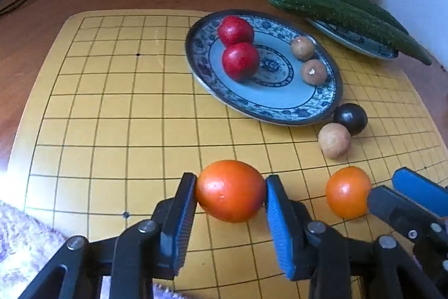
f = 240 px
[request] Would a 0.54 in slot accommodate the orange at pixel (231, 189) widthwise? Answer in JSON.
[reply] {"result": false}
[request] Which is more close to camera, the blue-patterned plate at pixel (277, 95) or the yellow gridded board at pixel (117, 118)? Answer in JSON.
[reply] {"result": "yellow gridded board"}
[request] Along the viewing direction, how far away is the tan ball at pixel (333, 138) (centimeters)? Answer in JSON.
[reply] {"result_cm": 16.2}
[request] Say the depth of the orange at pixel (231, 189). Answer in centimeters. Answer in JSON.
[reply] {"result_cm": 10.4}
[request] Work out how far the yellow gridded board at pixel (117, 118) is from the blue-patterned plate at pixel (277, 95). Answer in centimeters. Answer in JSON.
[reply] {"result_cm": 12.6}
